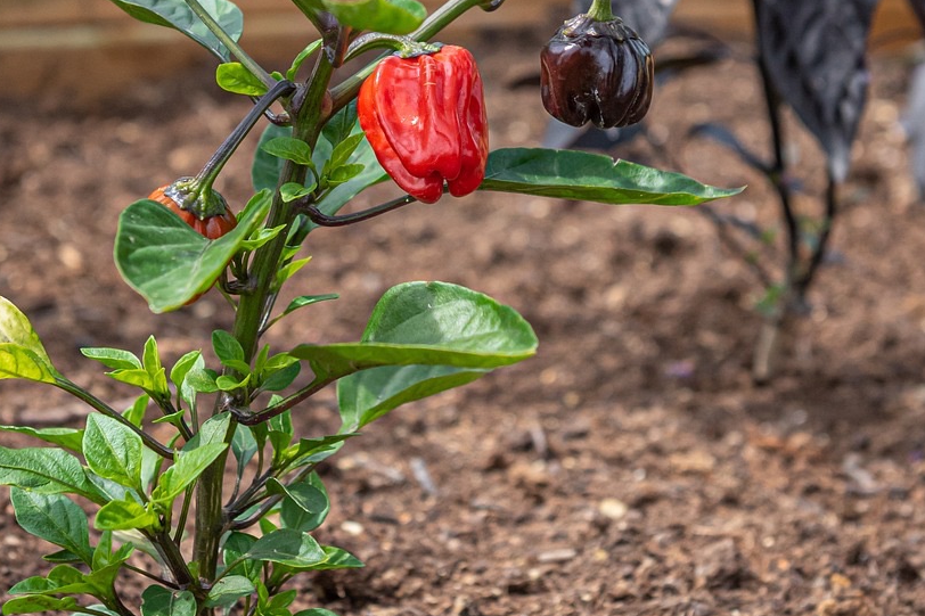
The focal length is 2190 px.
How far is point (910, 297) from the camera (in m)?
1.08
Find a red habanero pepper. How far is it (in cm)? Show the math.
Location: (427, 121)
Opposite edges: (410, 56), (451, 196)
Size in the image = sqrt((451 - 410)**2 + (196 - 56)**2) = 146 px
Actual size ~ 3.8 cm
Depth = focal length * actual size / size in the image = 2190 * 3.8 / 146 = 57.0 cm
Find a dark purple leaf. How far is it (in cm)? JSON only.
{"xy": [824, 32], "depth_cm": 82.9}
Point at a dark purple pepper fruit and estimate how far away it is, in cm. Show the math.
Location: (597, 73)
Opposite edges: (550, 40), (646, 111)
Size in the image = sqrt((646 - 550)**2 + (111 - 40)**2) = 119 px
Actual size ~ 3.2 cm
Depth = focal length * actual size / size in the image = 2190 * 3.2 / 119 = 58.9 cm
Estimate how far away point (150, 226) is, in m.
0.56
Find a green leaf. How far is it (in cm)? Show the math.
Location: (592, 179)
Opposite edges: (488, 167), (738, 191)
Size in the image = sqrt((738 - 488)**2 + (191 - 167)**2) = 251 px
Actual size ~ 6.9 cm
Depth = focal length * actual size / size in the image = 2190 * 6.9 / 251 = 60.2 cm
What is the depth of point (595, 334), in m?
1.03
